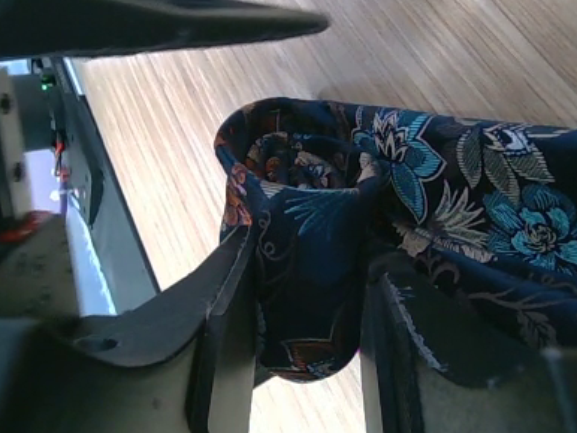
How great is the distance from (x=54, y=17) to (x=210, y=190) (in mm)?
155

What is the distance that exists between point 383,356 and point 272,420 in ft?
0.561

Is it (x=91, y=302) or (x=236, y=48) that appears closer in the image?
(x=236, y=48)

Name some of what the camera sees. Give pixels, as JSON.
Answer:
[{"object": "dark blue floral tie", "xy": [513, 217]}]

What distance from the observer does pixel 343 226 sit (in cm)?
11.6

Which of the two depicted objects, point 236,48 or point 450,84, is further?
point 236,48

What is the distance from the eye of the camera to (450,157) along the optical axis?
0.114 meters

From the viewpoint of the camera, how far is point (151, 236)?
1.168ft

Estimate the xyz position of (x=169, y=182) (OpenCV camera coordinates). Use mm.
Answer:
(-61, -18, 306)

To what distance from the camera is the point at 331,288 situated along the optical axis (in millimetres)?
119

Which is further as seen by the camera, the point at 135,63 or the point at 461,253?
the point at 135,63

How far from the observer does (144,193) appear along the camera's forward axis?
349 mm

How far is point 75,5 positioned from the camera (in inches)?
4.21

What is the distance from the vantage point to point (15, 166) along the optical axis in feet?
0.555

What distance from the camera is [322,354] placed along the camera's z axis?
0.124 m

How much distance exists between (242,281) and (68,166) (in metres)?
0.426

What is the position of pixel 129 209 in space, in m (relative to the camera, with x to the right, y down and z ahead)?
(-0.105, -0.005, 0.396)

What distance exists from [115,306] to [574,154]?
1.361 feet
